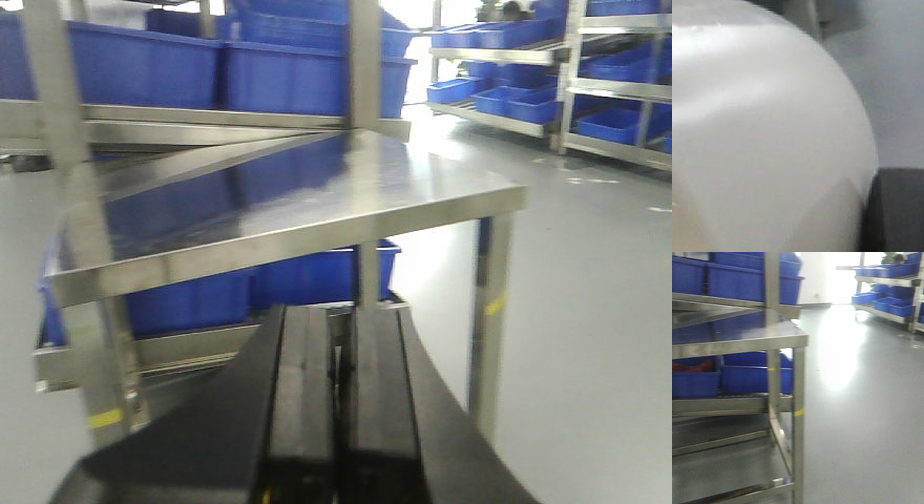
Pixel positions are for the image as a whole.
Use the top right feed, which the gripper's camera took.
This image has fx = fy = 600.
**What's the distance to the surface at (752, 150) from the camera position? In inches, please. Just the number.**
3.6

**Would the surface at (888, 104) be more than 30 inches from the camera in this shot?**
yep

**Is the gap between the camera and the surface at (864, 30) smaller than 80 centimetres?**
nope

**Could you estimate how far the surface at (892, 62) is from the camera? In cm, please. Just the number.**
147.6

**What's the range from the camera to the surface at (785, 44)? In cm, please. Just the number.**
11.9

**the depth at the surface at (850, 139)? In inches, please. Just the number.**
4.7

